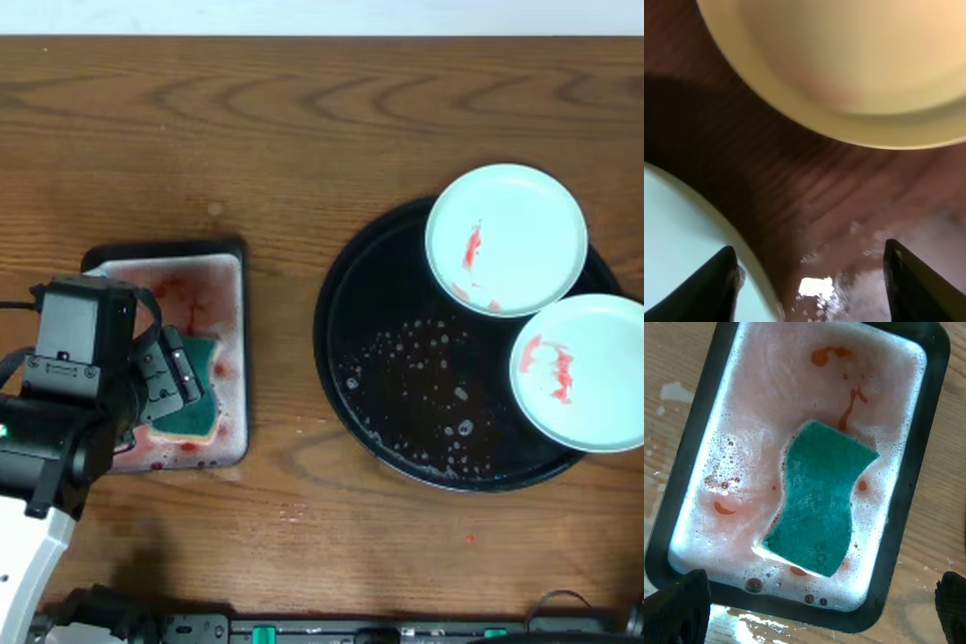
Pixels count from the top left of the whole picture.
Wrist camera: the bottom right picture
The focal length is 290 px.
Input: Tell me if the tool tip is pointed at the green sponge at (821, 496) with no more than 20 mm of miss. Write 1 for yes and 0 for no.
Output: 0
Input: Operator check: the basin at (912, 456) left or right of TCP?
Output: right
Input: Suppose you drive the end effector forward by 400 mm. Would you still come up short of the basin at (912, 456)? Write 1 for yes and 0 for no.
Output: 0
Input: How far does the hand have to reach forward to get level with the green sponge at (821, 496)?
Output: roughly 144 mm
